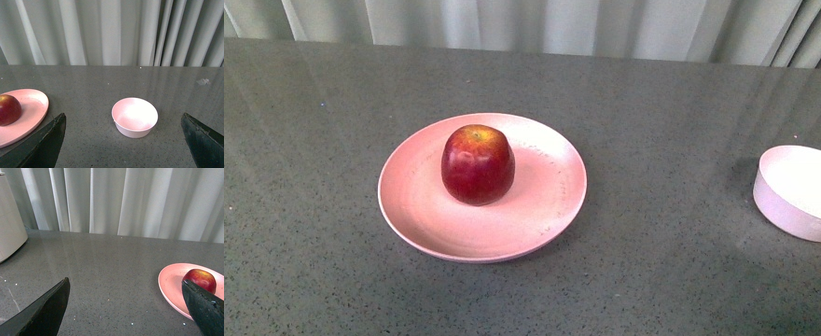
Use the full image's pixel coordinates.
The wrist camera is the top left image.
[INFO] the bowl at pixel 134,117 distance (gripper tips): 340 mm.
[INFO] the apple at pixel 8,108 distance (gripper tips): 398 mm.
